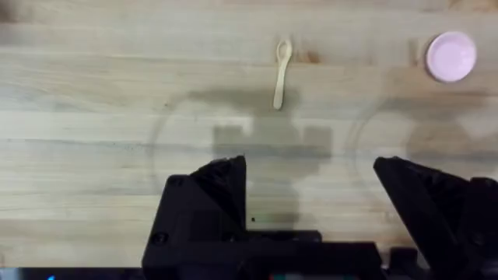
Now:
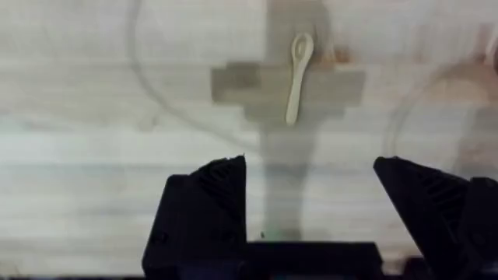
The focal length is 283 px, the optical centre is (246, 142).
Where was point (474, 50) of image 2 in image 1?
[408, 56]
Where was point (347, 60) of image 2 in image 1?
[317, 61]
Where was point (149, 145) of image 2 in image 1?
[160, 125]
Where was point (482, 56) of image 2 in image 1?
[415, 61]
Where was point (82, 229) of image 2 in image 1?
[84, 210]
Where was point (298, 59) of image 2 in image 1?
[281, 59]
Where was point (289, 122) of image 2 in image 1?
[275, 108]
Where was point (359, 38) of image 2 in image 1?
[324, 45]
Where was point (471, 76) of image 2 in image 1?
[410, 76]
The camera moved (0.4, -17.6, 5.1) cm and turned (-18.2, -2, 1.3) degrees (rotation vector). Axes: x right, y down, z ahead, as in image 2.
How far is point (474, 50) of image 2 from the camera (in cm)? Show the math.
Match in image 1: (408, 56)
Lens distortion: small
With the camera's turn undone = (408, 56) rotated by (18.2, 2, -1.3) degrees = (448, -66)
Disparity in y = -66 - 50 = -116 px
Pixels from centre = -66 - 142 = -208 px
Depth = (focal length × move down - pixels from centre × move ahead) / disparity = (283 × (-17.6) - (-208) × 5.1) / (-116) = (-4980.8 - (-1060.8)) / (-116) = -3920 / (-116) = 33.8 cm
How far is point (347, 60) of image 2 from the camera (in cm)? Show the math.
Match in image 1: (317, 61)
Lens distortion: small
With the camera's turn undone = (317, 61) rotated by (18.2, 2, -1.3) degrees = (337, -54)
Disparity in y = -54 - 60 = -114 px
Pixels from centre = -54 - 142 = -196 px
Depth = (focal length × move down - pixels from centre × move ahead) / disparity = (283 × (-17.6) - (-196) × 5.1) / (-114) = (-4980.8 - (-999.6)) / (-114) = -3981.2 / (-114) = 34.9 cm
